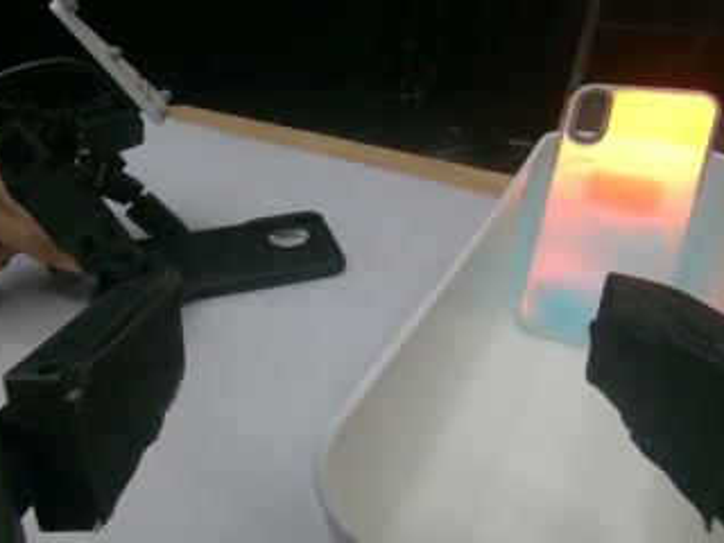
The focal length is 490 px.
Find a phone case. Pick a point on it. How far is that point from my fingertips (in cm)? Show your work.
Where the fingertips would meet: at (375, 299), depth: about 11.2 cm
Phone case: at (639, 130), depth: about 26.7 cm
Forward = object depth - fingertip depth = 26.7 - 11.2 = 15.5 cm
Right of the fingertips: about 15.7 cm
Down from the fingertips: about -8.3 cm
Distance = sqrt(forward^2 + right^2 + down^2) = sqrt(15.5^2 + 15.7^2 + (-8.3)^2) = 23.6 cm
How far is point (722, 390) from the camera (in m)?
0.07
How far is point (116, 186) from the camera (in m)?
0.32
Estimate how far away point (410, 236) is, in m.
0.38
